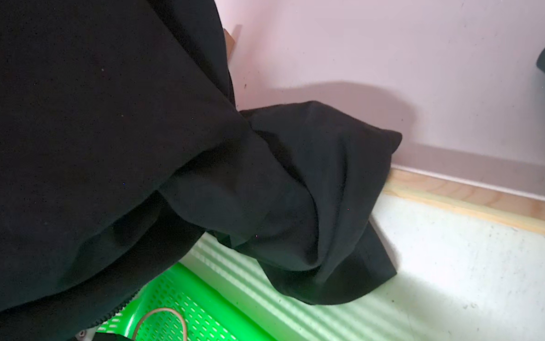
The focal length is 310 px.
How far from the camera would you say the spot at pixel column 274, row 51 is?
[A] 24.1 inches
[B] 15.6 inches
B
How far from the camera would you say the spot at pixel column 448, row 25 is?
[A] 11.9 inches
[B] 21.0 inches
A
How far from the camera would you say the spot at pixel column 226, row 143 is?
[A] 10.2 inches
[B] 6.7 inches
A
